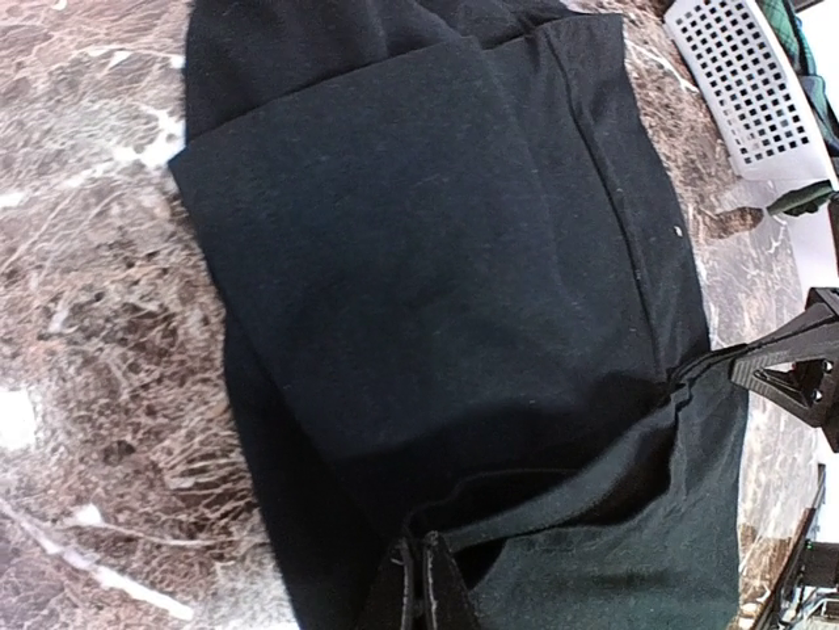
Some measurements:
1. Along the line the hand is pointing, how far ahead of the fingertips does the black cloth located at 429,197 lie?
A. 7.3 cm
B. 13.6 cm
A
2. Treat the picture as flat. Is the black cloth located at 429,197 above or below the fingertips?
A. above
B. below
A
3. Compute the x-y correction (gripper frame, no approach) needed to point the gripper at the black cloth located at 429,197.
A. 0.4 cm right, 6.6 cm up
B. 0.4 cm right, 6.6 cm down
A
